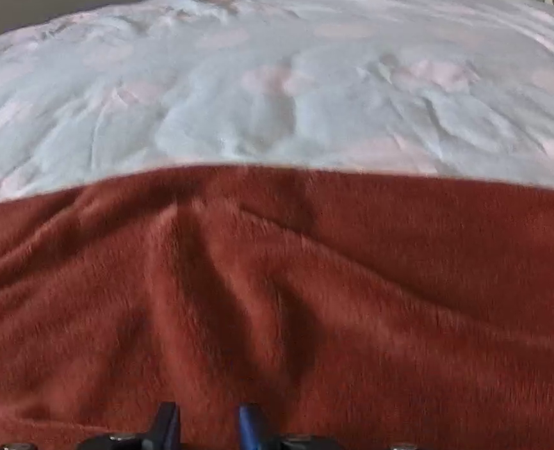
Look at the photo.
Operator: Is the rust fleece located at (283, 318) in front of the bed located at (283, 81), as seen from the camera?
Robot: yes
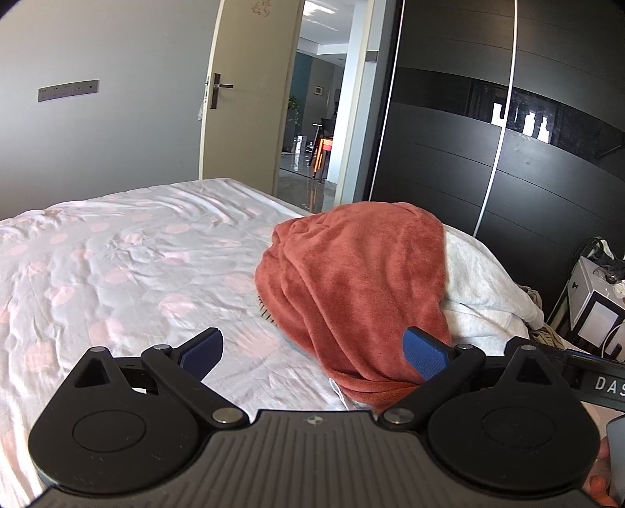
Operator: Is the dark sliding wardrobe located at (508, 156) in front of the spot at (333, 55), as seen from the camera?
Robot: yes
